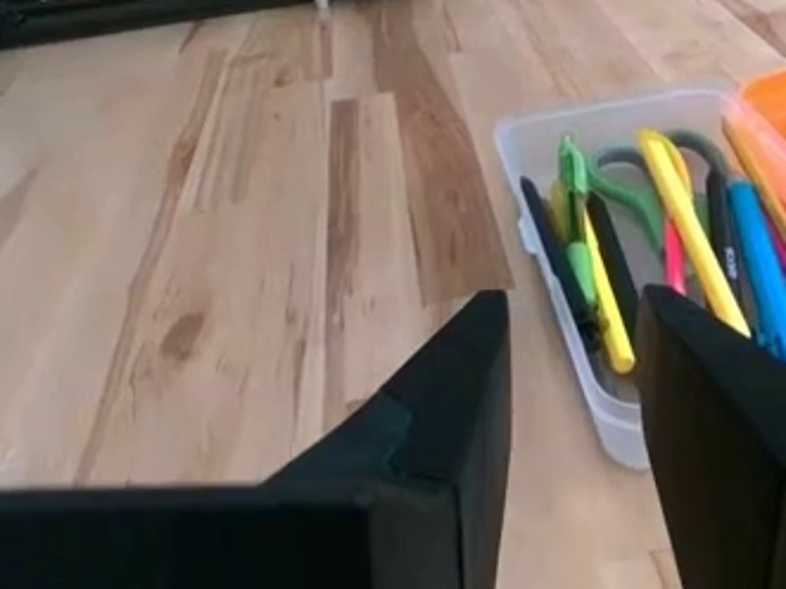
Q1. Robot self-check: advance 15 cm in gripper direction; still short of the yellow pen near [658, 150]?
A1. Yes.

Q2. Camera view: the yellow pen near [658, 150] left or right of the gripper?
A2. Right.

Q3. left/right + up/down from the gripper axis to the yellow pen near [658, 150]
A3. Right 6.9 cm, down 6.0 cm.

